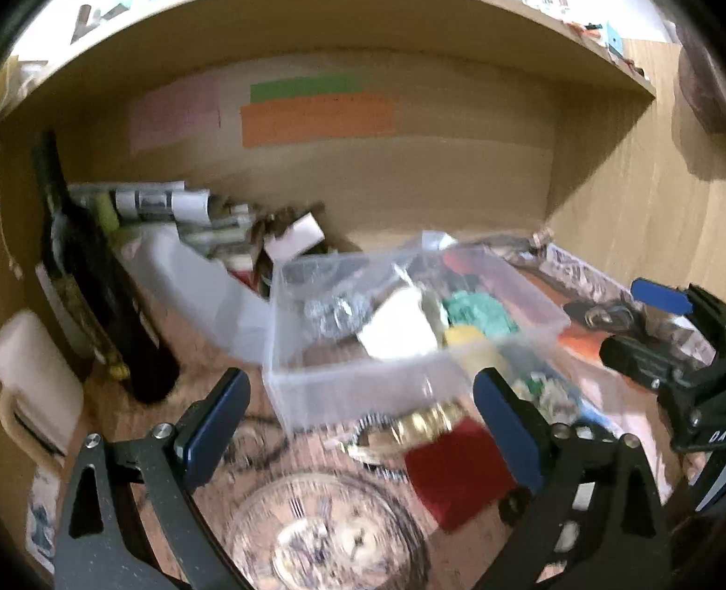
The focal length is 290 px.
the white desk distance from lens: White desk not visible
pixel of the clock-print cloth: [315, 536]
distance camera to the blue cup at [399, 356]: Not in the image
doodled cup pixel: Not visible
